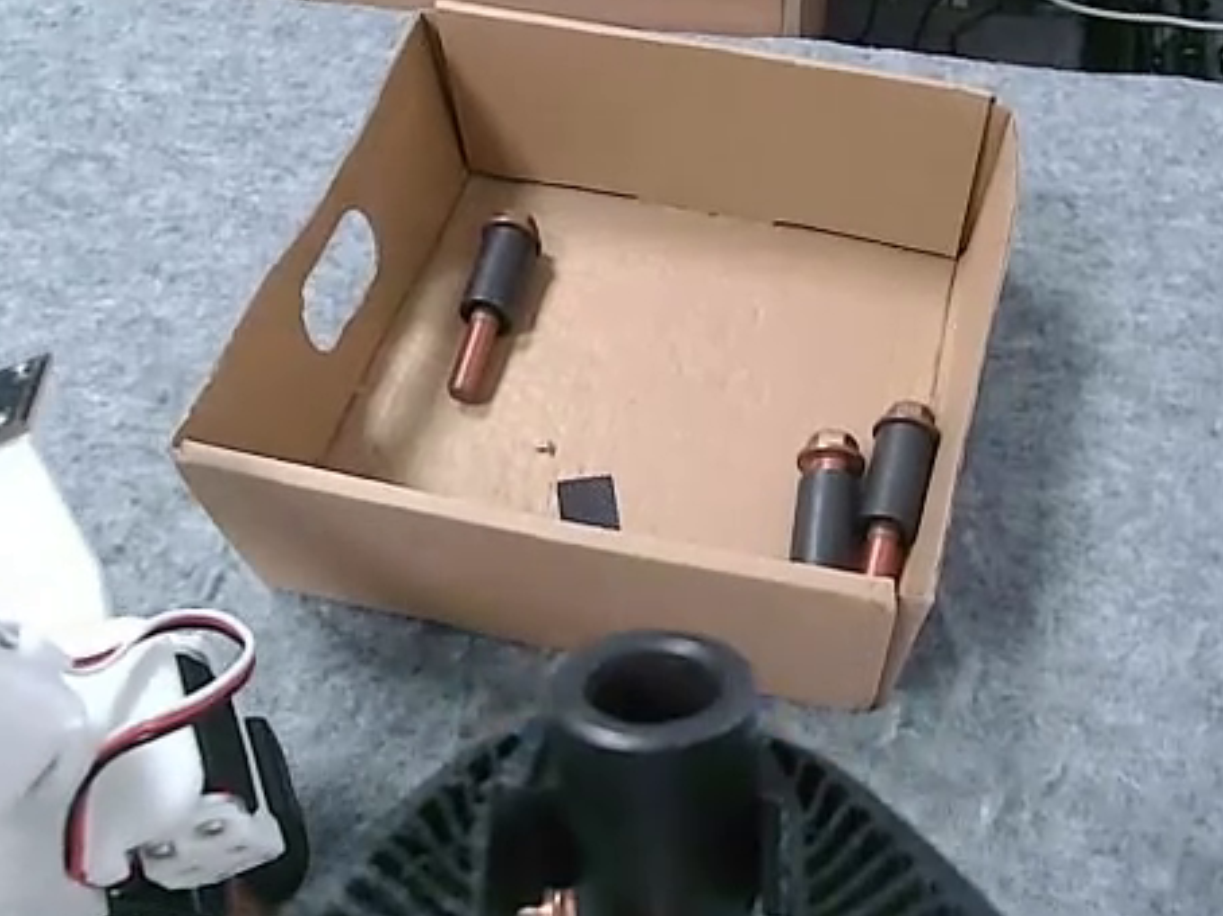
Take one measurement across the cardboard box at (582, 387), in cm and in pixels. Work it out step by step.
Actual size ≈ 19.1 cm
Endpoints: (527, 643), (660, 35)
Size in the image = √((660 - 527)² + (643 - 35)²) = 622 px
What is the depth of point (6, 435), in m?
0.382
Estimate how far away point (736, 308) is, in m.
0.405
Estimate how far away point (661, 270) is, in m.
0.414
